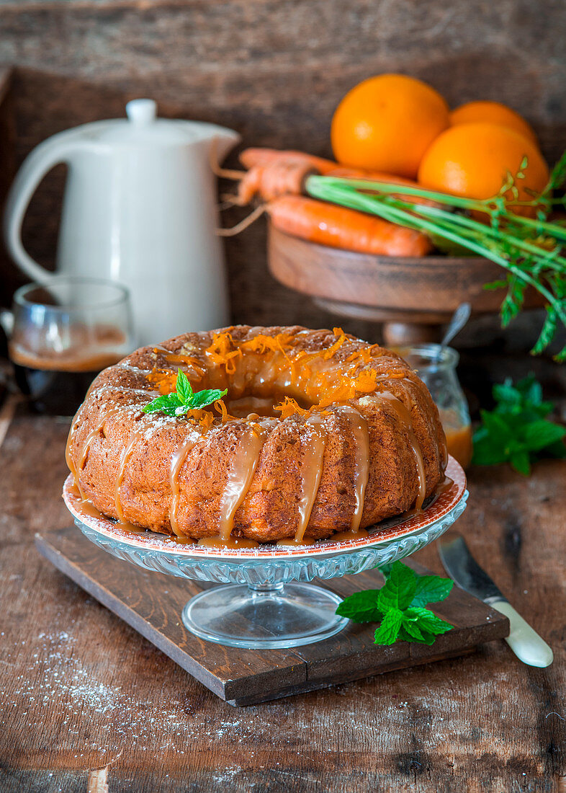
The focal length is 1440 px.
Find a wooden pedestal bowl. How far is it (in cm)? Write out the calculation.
Position in the image: (389, 285)
Opposite edges: (270, 267), (541, 304)
Span in pixels = sqrt((541 - 270)^2 + (304 - 267)^2) = 274 px
Actual span: about 22.5 cm
Depth = focal length * actual span / span in pixels = 1440 * 22.5 / 274 = 118.2 cm
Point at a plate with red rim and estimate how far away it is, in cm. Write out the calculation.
Position in the image: (268, 548)
Opposite edges: (78, 520), (461, 498)
Span in pixels = sqrt((461 - 78)^2 + (520 - 498)^2) = 384 px
Actual span: about 22.3 cm
Depth = focal length * actual span / span in pixels = 1440 * 22.3 / 384 = 83.6 cm
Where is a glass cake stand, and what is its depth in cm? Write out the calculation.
Position in the image: (272, 572)
Opposite edges: (95, 543), (462, 512)
Span in pixels = sqrt((462 - 95)^2 + (543 - 512)^2) = 368 px
Actual span: about 21.8 cm
Depth = focal length * actual span / span in pixels = 1440 * 21.8 / 368 = 85.3 cm
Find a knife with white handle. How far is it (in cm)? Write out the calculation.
Position in the image: (492, 599)
Opposite edges: (440, 538), (548, 665)
Span in pixels = sqrt((548 - 440)^2 + (665 - 538)^2) = 167 px
Actual span: about 11.1 cm
Depth = focal length * actual span / span in pixels = 1440 * 11.1 / 167 = 95.7 cm
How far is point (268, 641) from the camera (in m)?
0.88
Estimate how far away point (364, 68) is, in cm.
141.4
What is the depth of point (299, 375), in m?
0.92
